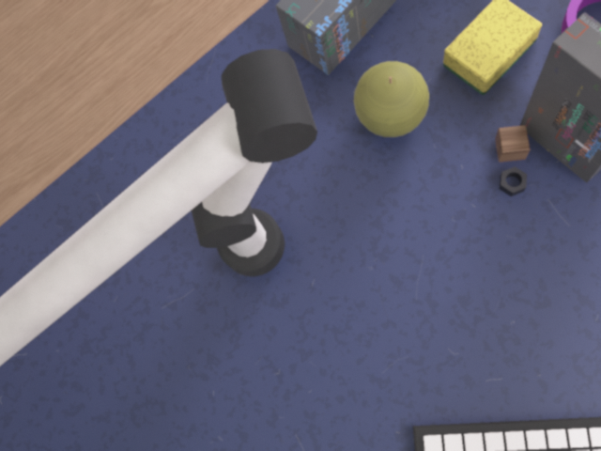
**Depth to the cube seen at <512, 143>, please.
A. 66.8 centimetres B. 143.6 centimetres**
A. 66.8 centimetres

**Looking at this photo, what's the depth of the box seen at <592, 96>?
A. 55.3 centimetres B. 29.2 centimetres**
A. 55.3 centimetres

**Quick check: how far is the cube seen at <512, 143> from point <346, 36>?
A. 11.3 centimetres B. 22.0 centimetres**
B. 22.0 centimetres

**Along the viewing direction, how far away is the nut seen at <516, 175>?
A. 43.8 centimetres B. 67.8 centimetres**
B. 67.8 centimetres

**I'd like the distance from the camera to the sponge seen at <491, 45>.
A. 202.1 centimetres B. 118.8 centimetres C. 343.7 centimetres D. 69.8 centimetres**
D. 69.8 centimetres

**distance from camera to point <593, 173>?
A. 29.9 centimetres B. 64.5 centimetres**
B. 64.5 centimetres

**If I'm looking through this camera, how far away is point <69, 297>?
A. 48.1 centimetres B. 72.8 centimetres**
A. 48.1 centimetres

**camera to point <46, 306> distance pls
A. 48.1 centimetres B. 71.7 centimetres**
A. 48.1 centimetres

